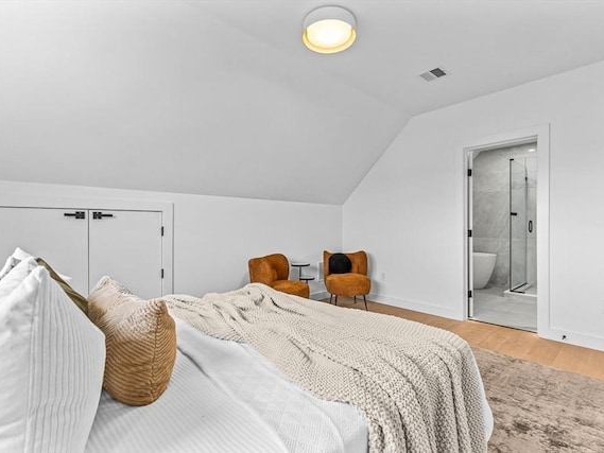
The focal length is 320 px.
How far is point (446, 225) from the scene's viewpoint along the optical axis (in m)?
3.90

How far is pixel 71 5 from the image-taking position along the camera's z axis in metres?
1.89

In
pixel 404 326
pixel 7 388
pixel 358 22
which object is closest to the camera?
pixel 7 388

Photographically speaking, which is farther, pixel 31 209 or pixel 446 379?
pixel 31 209

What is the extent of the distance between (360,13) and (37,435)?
102 inches

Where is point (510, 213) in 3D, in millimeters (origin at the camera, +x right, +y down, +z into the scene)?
(2944, -180, 4457)

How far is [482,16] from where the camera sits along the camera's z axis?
7.26 ft

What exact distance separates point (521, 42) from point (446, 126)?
4.53 feet

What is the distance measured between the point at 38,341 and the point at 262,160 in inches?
125

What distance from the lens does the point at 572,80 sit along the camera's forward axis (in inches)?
118

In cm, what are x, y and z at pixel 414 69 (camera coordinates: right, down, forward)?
(106, -147, 298)

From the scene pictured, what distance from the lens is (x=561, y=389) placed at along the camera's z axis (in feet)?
7.05

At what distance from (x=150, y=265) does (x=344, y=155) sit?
2.67 meters

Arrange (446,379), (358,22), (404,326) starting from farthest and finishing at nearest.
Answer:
(358,22), (404,326), (446,379)

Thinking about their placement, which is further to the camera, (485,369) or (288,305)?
(485,369)

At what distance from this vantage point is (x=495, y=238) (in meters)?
4.51

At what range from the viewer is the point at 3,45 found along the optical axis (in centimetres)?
192

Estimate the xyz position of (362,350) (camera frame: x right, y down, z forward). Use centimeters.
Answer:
(25, 50, 129)

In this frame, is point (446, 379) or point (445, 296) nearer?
point (446, 379)

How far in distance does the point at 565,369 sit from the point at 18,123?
4463 mm

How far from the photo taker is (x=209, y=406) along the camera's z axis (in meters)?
0.95

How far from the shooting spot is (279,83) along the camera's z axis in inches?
116

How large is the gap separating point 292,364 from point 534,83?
12.2ft
